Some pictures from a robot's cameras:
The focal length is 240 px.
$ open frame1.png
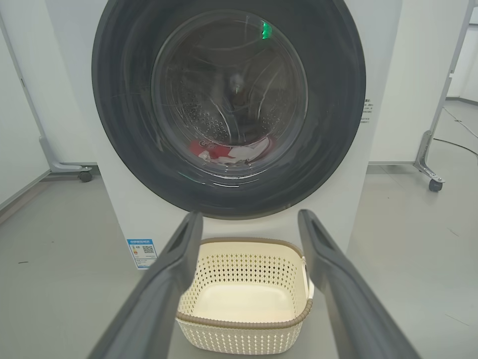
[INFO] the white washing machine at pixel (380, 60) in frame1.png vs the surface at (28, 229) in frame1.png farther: The surface at (28, 229) in frame1.png
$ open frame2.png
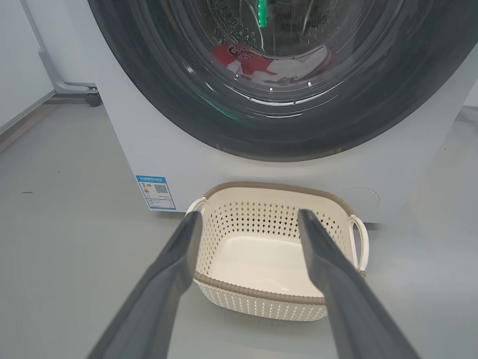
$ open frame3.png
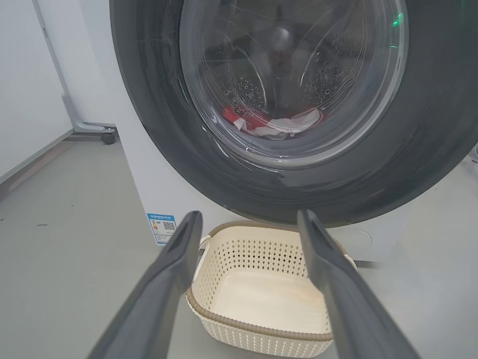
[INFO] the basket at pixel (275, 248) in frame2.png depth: 49.2 centimetres
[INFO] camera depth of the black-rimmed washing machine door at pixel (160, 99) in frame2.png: 30.4 centimetres
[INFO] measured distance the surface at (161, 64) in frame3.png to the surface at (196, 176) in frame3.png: 15.1 centimetres
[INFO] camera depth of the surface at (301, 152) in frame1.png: 44.1 centimetres
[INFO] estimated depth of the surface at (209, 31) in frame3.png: 32.4 centimetres
